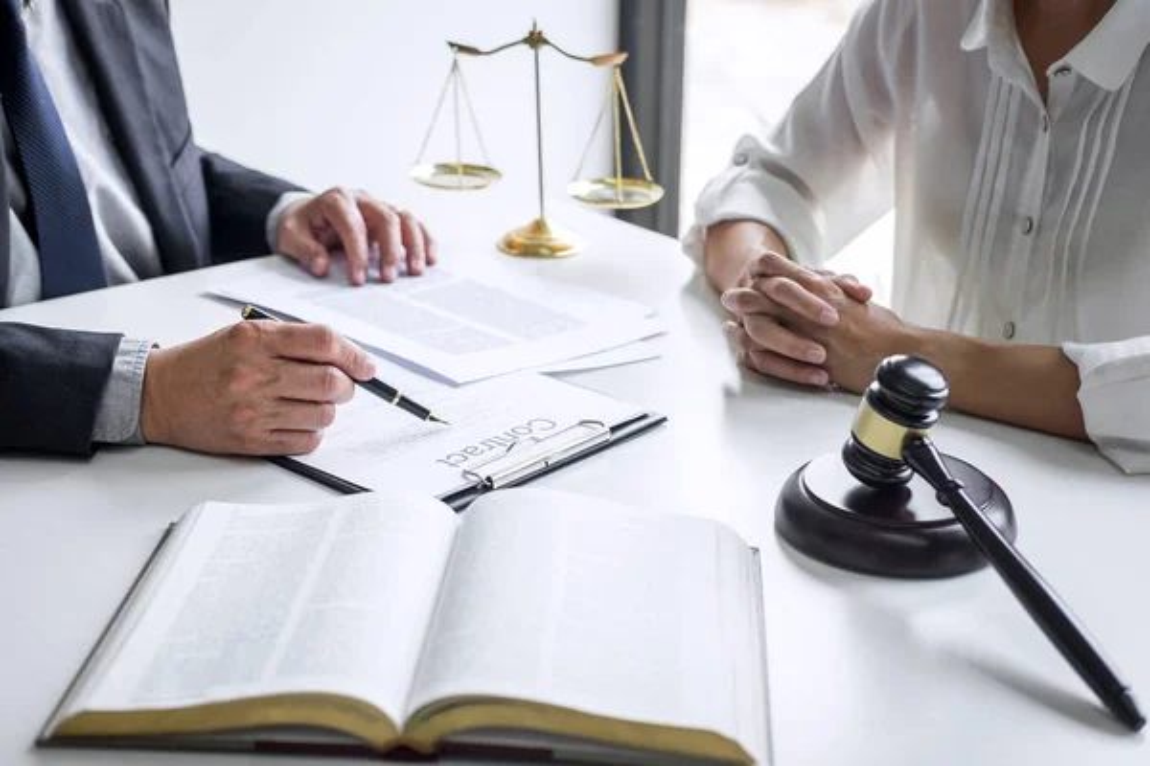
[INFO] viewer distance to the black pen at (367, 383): 104.7 centimetres
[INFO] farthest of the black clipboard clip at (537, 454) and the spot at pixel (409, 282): The spot at pixel (409, 282)
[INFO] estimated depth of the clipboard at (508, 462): 100.3 centimetres
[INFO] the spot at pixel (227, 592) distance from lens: 85.9 centimetres
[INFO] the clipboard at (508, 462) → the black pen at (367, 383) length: 10.6 centimetres
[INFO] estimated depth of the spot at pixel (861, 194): 144.9 centimetres
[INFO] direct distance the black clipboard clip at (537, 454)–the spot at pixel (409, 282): 34.4 centimetres
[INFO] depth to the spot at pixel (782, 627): 87.7 centimetres
